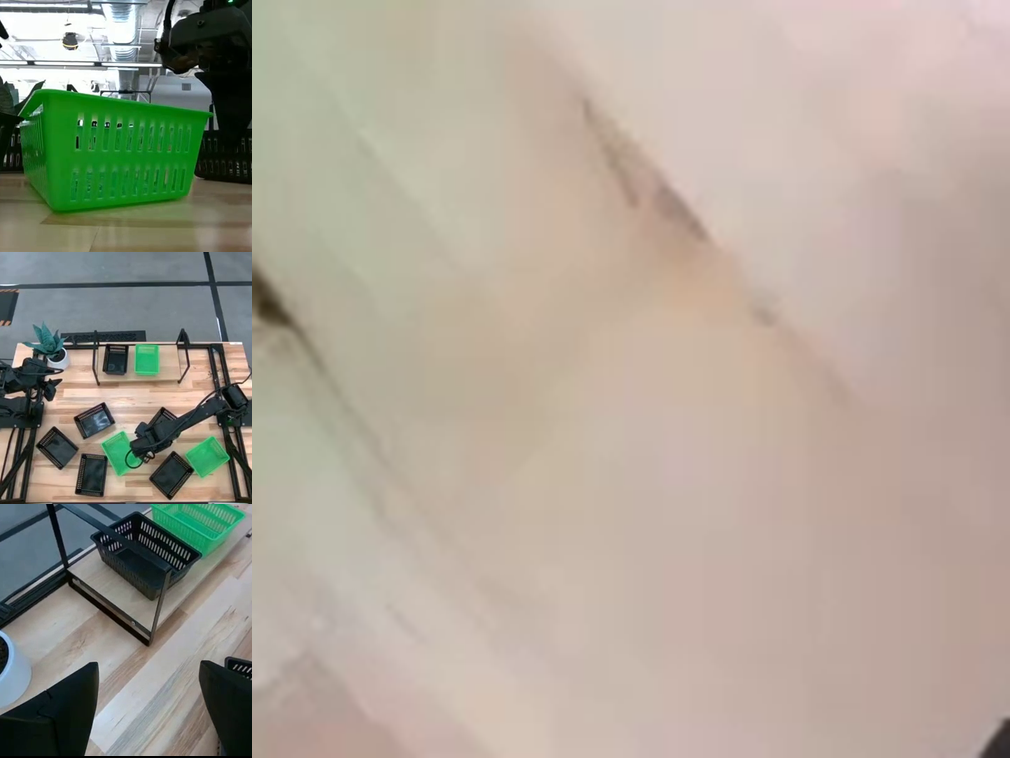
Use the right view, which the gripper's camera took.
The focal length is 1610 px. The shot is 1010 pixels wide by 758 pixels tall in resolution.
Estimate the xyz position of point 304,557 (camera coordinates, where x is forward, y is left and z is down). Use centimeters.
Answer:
(15.3, 2.9, 1.7)

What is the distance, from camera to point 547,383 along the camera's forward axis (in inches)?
5.79

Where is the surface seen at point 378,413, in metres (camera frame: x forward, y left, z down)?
(0.150, 0.022, 0.003)

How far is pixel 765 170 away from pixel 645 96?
1.2 cm

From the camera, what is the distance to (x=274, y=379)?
151 mm

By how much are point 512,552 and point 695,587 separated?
0.056ft

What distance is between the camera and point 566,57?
0.467 feet

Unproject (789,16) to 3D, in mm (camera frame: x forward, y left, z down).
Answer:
(139, -14, -31)

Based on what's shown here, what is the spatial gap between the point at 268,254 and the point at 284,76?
0.050 feet

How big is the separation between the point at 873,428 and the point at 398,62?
5.2 centimetres

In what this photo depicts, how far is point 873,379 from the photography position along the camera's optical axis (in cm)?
14.3

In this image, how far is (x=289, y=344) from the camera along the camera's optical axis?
150mm

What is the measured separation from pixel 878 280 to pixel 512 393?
0.034m

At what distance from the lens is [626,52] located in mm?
142

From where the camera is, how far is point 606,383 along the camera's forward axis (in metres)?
0.146

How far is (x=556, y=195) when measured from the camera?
0.144m

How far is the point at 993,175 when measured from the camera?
0.454 ft
